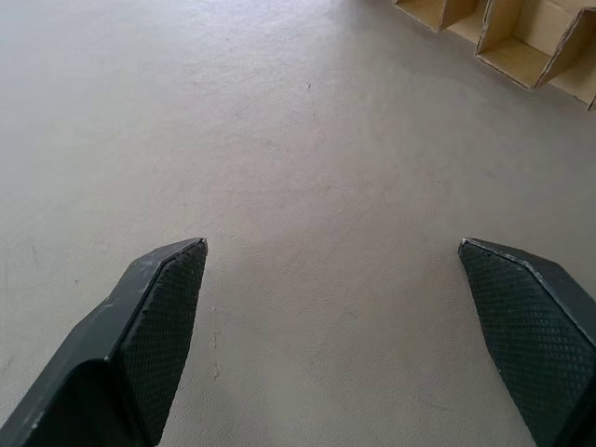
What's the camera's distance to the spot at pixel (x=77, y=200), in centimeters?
Roughly 12.3 centimeters from the viewpoint.
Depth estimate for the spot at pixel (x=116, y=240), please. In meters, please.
The depth is 0.114 meters.
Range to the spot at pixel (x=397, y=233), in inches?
Roughly 4.3 inches.
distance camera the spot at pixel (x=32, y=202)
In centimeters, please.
The camera is 12.3 centimeters from the spot at pixel (x=32, y=202).
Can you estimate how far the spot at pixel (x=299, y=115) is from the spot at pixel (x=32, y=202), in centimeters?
They're about 9.7 centimeters apart.
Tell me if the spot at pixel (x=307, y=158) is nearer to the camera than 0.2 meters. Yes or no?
Yes
